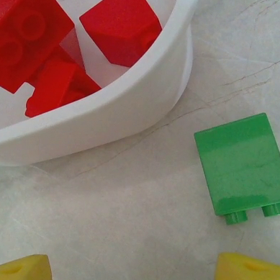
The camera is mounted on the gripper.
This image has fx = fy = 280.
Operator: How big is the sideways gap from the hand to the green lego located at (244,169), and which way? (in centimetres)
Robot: 4.7 centimetres to the right
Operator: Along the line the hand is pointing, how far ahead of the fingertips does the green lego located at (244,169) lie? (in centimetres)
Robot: 3.8 centimetres
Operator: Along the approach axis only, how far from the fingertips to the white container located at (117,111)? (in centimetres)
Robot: 3.0 centimetres
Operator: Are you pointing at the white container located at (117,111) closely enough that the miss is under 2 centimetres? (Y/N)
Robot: N
